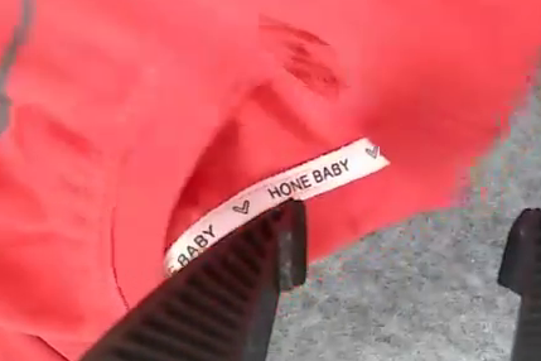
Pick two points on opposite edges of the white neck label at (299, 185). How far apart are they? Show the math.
Actual span: about 7.3 cm
Edge pixels: (167, 251), (377, 147)
Apparent span = sqrt((377 - 167)^2 + (251 - 147)^2) = 234 px
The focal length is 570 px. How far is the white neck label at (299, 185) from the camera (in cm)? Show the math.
Distance from the camera = focal length * actual span / apparent span = 570 * 7.3 / 234 = 17.8 cm
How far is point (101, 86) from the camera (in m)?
0.16
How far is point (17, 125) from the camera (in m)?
0.16
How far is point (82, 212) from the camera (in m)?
0.17
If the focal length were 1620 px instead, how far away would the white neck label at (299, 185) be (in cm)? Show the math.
Distance from the camera = focal length * actual span / apparent span = 1620 * 7.3 / 234 = 50.5 cm
